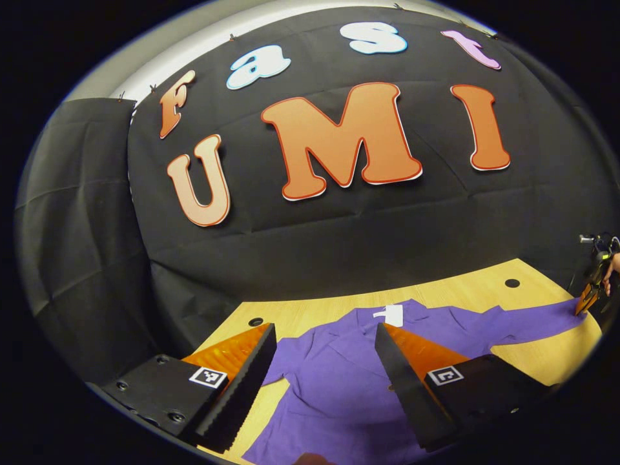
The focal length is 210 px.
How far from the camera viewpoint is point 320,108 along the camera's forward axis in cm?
46.5

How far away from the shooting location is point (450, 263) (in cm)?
57.2

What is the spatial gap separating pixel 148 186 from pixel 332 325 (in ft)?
3.384

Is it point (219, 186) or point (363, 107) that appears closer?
point (363, 107)

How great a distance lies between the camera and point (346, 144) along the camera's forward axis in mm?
485

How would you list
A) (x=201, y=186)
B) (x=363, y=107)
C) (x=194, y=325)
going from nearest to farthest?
(x=363, y=107)
(x=201, y=186)
(x=194, y=325)

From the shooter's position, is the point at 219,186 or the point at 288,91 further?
the point at 219,186

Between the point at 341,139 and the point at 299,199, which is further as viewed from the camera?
the point at 299,199

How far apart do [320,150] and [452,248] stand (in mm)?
530

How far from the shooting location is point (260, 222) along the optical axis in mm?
658

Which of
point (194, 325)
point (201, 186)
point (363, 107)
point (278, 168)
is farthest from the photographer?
point (194, 325)

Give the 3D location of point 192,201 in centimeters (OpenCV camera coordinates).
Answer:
(-46.0, -13.8, 71.0)

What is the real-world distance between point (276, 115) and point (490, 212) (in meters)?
0.722

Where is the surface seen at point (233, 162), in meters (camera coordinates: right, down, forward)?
(-0.247, -0.255, 0.597)

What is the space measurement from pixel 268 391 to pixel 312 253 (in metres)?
0.482

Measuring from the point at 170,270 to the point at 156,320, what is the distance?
319 millimetres

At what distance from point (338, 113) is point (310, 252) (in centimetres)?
48.0

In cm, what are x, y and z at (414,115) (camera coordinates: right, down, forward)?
(26.6, -35.0, 40.3)

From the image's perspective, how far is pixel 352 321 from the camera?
54.2cm

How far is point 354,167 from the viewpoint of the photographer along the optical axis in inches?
19.86

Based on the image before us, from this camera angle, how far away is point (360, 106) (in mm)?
434

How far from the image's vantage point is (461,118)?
0.366m

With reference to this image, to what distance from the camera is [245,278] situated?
2.572 ft
